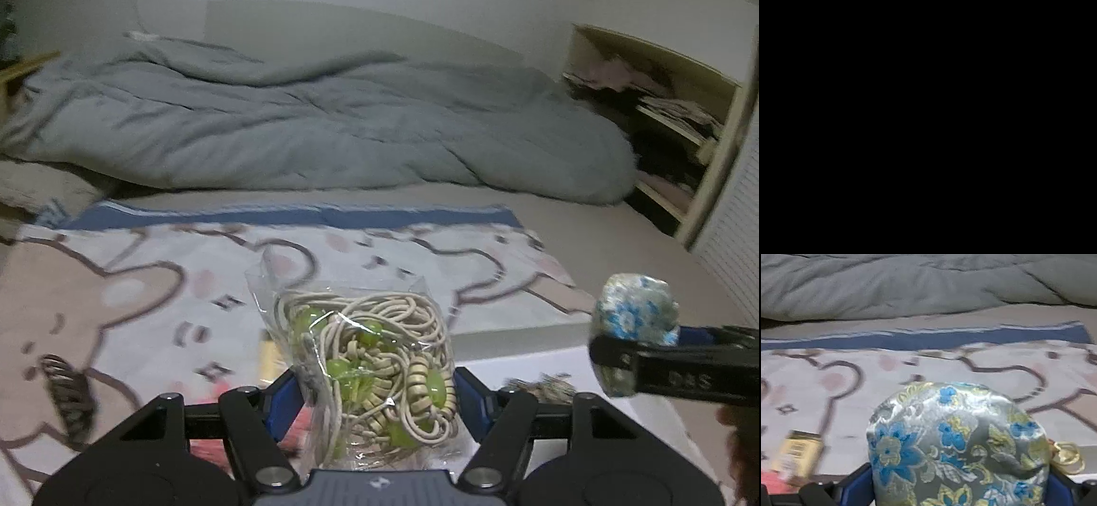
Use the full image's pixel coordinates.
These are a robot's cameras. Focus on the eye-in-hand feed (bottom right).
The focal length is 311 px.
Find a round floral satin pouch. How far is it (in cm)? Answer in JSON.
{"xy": [958, 468], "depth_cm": 11.5}
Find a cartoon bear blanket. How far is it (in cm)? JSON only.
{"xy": [837, 389], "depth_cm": 48.7}
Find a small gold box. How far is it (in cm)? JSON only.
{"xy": [797, 454], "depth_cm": 35.5}
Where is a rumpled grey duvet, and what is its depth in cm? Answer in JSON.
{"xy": [945, 260], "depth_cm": 72.4}
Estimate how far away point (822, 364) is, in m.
0.533
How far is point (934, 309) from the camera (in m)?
0.712
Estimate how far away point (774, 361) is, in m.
0.537
